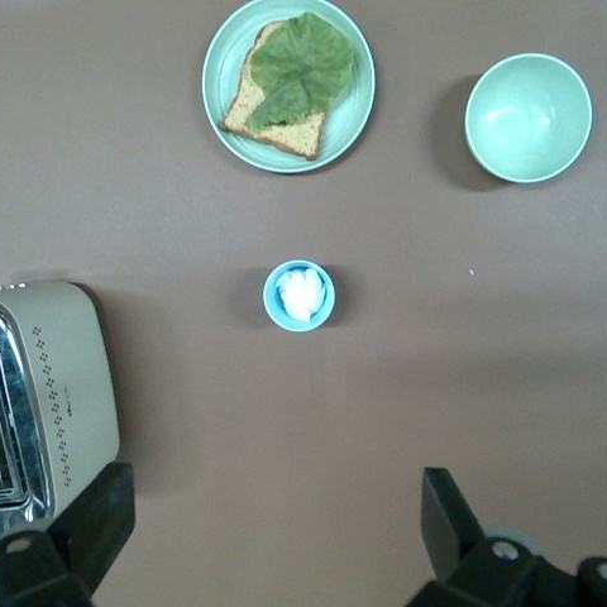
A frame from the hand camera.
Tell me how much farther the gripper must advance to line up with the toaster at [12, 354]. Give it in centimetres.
about 28.8 cm
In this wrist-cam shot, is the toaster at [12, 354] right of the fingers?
nope
